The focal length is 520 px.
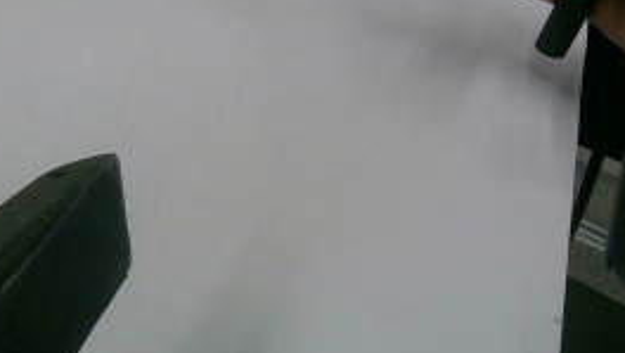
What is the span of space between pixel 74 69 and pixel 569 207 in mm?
276

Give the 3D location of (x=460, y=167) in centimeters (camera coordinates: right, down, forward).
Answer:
(8.2, -0.5, 28.5)

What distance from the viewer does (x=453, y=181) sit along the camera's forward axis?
27.4 centimetres

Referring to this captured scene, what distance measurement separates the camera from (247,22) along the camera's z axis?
1.127 ft

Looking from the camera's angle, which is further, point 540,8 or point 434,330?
point 540,8

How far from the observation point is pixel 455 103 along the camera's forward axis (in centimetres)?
33.3

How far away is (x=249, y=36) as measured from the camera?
33.0 centimetres

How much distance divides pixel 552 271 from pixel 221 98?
0.614ft

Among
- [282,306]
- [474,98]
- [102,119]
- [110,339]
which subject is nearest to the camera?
[110,339]

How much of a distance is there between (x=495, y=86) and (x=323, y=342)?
251 millimetres

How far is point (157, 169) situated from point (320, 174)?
77mm

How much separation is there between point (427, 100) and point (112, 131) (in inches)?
7.51

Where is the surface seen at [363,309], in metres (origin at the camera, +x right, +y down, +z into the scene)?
(0.020, 0.051, 0.203)

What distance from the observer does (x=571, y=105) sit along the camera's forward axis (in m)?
0.37

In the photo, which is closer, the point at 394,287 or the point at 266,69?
the point at 394,287

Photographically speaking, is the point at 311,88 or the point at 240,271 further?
the point at 311,88

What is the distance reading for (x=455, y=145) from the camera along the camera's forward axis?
0.980 feet

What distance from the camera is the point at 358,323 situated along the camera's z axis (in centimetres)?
19.8

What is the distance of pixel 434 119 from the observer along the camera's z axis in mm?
313

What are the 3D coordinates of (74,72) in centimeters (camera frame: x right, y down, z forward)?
(-12.3, -5.4, 26.4)

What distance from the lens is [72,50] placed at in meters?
0.28

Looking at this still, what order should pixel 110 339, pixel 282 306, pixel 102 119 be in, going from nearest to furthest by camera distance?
pixel 110 339 → pixel 282 306 → pixel 102 119
